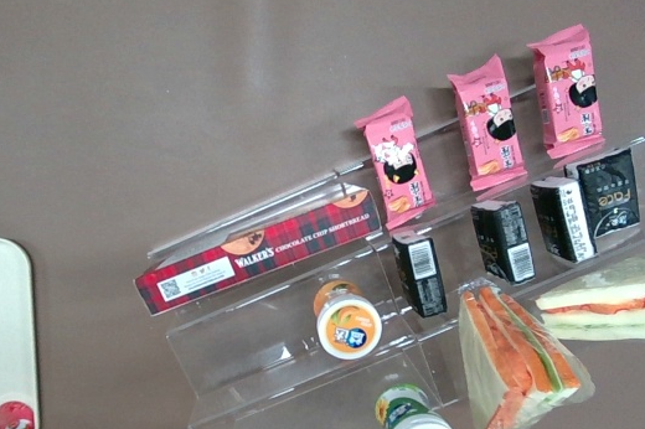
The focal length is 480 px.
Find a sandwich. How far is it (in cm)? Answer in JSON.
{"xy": [521, 373], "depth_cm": 34.9}
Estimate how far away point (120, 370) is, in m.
0.59
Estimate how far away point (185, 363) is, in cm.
58.6
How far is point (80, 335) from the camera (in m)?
0.58
